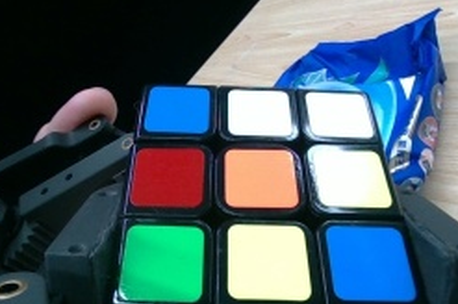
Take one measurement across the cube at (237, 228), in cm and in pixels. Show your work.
Actual size ~ 5.7 cm
Opposite edges: (121, 224), (408, 235)
Size in pixels = sqrt((408 - 121)**2 + (235 - 224)**2) = 287 px
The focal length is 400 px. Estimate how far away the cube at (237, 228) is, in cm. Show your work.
Depth = focal length * actual size / size in pixels = 400 * 5.7 / 287 = 7.9 cm
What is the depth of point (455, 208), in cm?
21.4
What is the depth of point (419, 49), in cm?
25.3
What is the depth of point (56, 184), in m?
0.137
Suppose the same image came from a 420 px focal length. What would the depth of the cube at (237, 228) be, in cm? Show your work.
Depth = focal length * actual size / size in pixels = 420 * 5.7 / 287 = 8.3 cm
